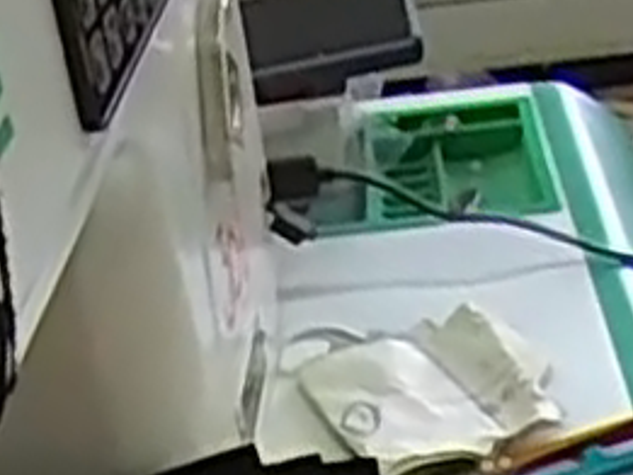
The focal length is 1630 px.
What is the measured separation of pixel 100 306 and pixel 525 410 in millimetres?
150

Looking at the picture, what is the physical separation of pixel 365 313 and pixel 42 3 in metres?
0.30

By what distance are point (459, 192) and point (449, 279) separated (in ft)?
0.40

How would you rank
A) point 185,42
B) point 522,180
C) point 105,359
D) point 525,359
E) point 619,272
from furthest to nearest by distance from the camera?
point 522,180
point 619,272
point 525,359
point 185,42
point 105,359

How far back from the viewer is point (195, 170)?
41.4cm

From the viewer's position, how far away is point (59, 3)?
28.5cm

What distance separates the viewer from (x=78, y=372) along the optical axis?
35.0 centimetres

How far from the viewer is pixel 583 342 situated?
1.859ft

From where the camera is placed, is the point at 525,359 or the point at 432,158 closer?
the point at 525,359

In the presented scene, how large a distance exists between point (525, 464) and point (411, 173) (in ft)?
0.83

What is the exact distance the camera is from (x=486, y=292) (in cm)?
56.8

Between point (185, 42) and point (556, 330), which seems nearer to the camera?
point (185, 42)

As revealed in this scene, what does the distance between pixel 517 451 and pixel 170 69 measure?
0.14 m

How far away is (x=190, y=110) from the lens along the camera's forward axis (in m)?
0.42

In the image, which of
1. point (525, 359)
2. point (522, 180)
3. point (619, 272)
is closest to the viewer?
point (525, 359)

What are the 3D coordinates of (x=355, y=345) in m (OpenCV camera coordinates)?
(0.012, 0.034, 0.510)

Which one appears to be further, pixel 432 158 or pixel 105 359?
pixel 432 158

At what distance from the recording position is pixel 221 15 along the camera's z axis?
437 millimetres

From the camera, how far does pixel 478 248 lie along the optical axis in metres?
0.56

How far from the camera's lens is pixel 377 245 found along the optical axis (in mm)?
581

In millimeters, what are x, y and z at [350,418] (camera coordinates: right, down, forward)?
(10, 52, 474)

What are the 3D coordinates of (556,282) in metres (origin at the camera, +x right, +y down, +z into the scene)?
(0.083, 0.016, 0.561)

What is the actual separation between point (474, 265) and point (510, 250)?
0.54 inches
